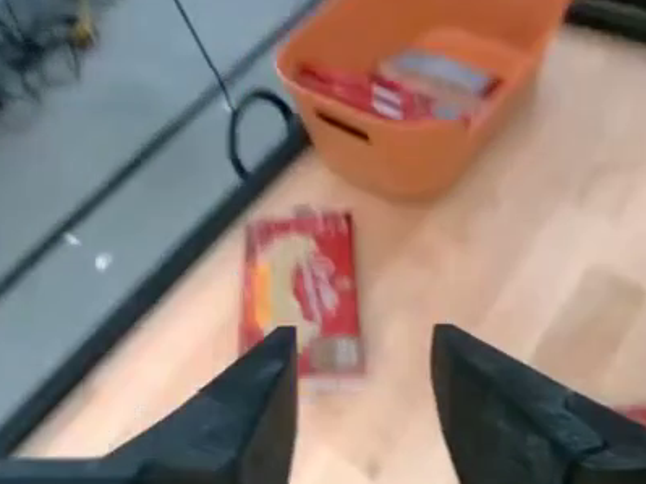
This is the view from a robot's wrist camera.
What's the distance from my viewpoint to the point at <384, 421>?
Answer:
The distance from the camera to the point at <384, 421> is 39.6 cm.
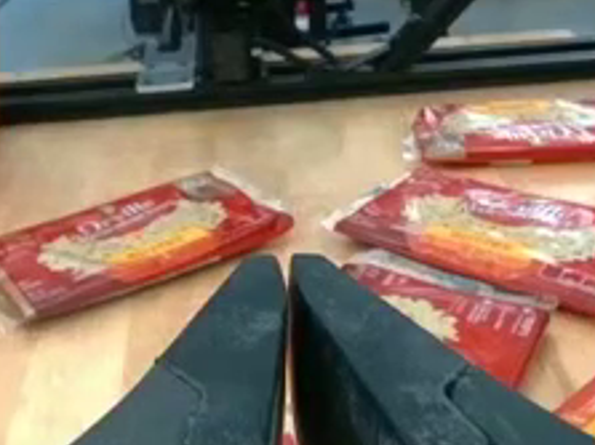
What's the distance from my viewpoint to the point at <108, 257>?
Answer:
The distance from the camera to the point at <108, 257> is 48.1 cm.
